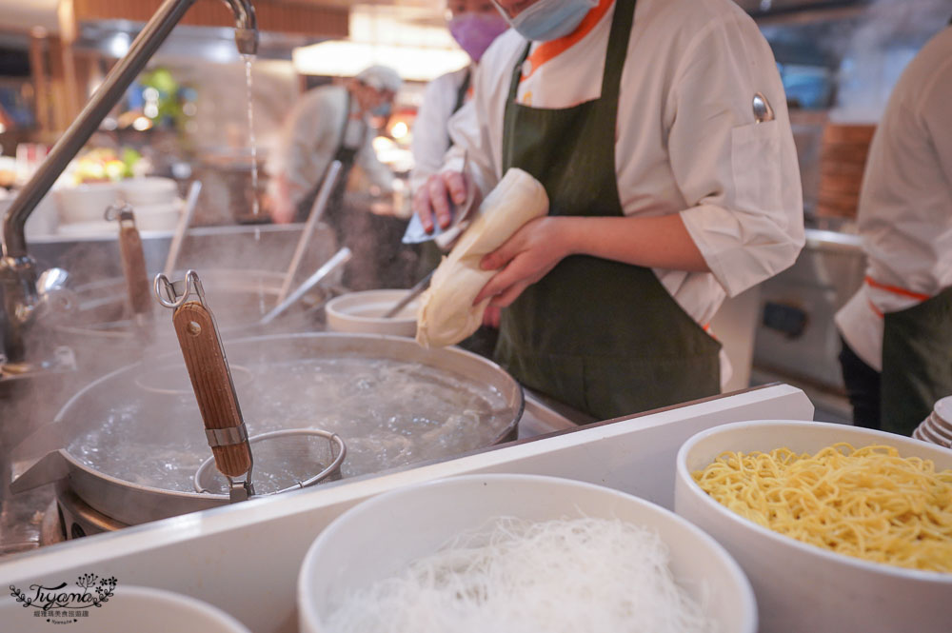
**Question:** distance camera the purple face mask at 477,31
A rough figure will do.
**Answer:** 1532 millimeters

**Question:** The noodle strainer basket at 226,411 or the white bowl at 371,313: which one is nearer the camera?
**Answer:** the noodle strainer basket

